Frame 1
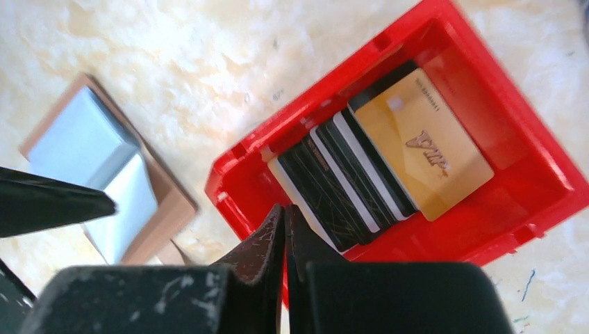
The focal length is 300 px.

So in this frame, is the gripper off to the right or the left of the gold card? Left
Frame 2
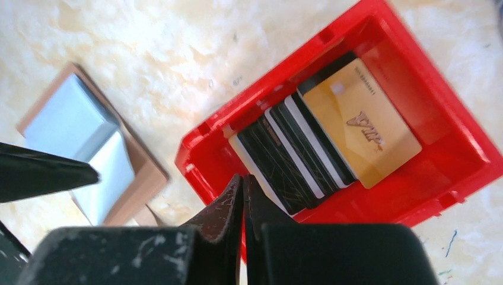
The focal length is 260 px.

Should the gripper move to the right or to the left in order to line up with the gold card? Right
